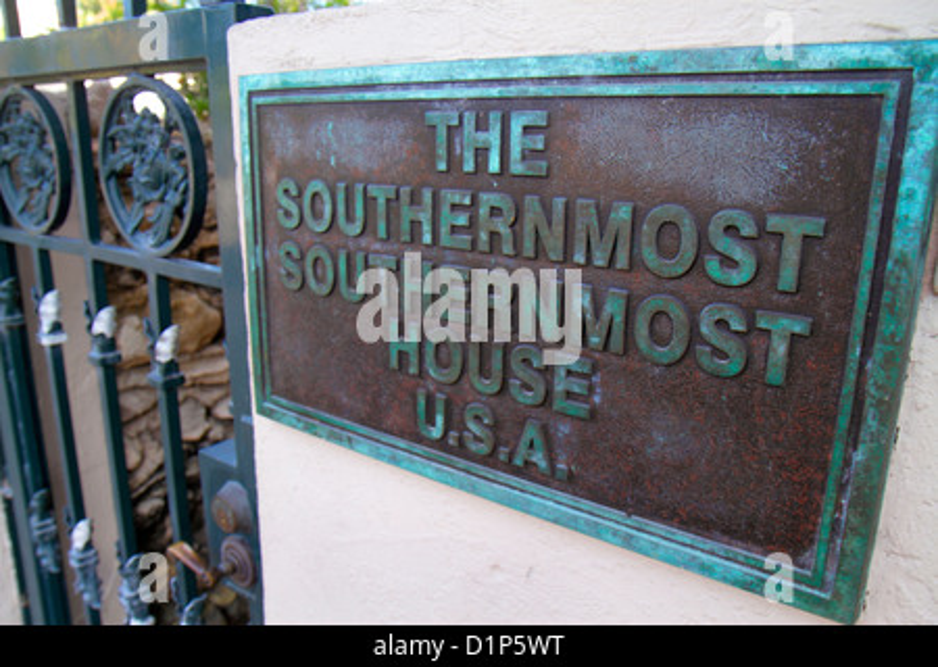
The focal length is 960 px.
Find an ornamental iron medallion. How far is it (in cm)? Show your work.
Location: (153, 167)
Edge pixels: (138, 76), (165, 255)
Apparent size = √((165 - 138)² + (255 - 76)²) = 181 px
Physical size ≈ 16.0 cm
Depth = focal length × physical size / apparent size = 960 × 16.0 / 181 = 84.9 cm
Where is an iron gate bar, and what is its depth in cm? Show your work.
Location: (67, 445)
Edge pixels: (38, 249), (92, 624)
Apparent size = √((92 - 38)² + (624 - 249)²) = 379 px
Physical size ≈ 40.4 cm
Depth = focal length × physical size / apparent size = 960 × 40.4 / 379 = 102.3 cm
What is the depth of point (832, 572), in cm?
58.2
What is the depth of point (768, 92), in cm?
56.0
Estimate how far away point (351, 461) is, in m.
0.78
